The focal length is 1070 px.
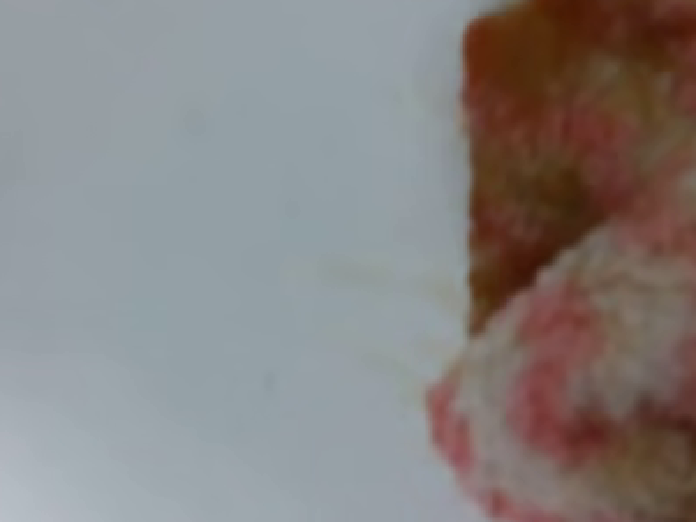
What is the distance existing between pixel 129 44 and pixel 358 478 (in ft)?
0.23

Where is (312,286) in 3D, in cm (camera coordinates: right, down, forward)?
(-0.5, 0.4, 14.9)

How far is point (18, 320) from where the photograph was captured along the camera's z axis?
158 millimetres

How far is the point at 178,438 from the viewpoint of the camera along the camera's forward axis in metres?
0.16

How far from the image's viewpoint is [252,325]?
0.15 metres

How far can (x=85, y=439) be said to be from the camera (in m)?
0.16

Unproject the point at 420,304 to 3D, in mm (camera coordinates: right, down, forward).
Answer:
(10, 6, 147)

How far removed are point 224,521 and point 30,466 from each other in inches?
1.24

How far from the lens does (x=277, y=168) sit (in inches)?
5.87

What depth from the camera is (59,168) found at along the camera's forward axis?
155 mm

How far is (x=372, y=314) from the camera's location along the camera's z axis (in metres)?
0.15

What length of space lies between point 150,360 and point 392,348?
3.6 cm

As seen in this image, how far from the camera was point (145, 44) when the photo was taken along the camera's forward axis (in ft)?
0.49

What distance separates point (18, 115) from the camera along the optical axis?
155 mm

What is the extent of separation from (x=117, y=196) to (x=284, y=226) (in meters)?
0.03

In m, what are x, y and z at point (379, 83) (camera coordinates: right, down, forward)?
(0.004, -0.024, 0.146)

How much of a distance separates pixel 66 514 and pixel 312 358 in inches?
1.84

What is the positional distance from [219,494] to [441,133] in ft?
0.20
